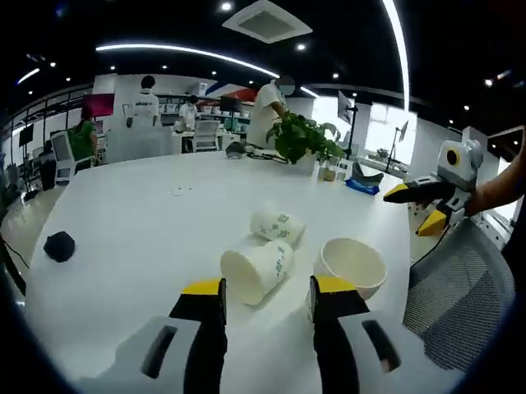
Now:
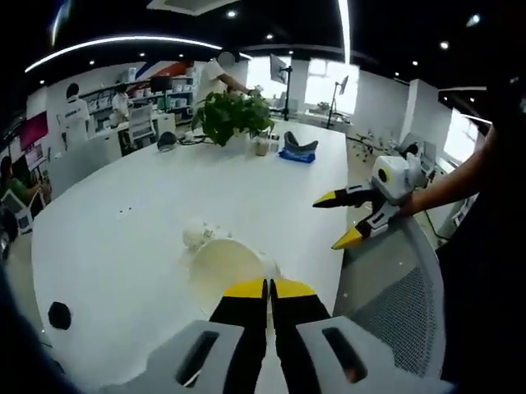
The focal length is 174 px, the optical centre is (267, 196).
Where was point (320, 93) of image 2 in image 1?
[380, 139]
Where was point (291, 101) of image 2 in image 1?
[353, 144]
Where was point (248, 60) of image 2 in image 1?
[314, 98]
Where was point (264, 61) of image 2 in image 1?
[330, 101]
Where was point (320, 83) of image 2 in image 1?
[380, 129]
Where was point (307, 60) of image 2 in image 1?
[369, 104]
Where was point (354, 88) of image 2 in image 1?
[412, 135]
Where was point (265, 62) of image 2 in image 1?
[332, 102]
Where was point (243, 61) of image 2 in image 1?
[310, 98]
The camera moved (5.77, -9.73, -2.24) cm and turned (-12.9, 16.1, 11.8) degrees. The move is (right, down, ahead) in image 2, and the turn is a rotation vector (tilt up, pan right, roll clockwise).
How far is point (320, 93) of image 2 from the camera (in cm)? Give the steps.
In image 1: (380, 139)
Lens distortion: too large to triangulate
Depth ≈ 460.9 cm
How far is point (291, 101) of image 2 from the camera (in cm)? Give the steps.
In image 1: (353, 144)
Lens distortion: too large to triangulate
Depth ≈ 414.1 cm
